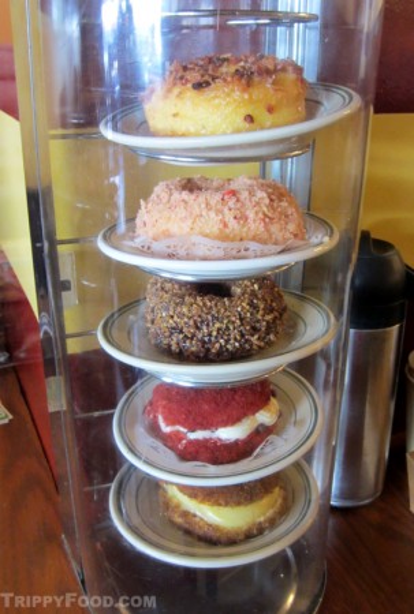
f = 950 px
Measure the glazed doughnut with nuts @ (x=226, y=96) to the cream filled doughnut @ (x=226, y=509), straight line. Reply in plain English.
A string stretched from the glazed doughnut with nuts @ (x=226, y=96) to the cream filled doughnut @ (x=226, y=509) would measure 29.3cm.
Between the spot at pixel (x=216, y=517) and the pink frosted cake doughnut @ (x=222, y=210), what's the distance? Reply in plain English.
The straight-line distance between the spot at pixel (x=216, y=517) and the pink frosted cake doughnut @ (x=222, y=210) is 22.8cm.
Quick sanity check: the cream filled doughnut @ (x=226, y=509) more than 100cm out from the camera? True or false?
False
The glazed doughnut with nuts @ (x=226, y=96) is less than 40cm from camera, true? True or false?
False
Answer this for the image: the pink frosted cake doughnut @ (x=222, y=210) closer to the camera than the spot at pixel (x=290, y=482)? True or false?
True
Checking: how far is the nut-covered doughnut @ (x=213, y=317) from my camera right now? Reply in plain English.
In this image, the depth of the nut-covered doughnut @ (x=213, y=317) is roughly 63.8cm.
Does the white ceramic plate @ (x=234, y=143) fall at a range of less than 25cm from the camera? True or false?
False
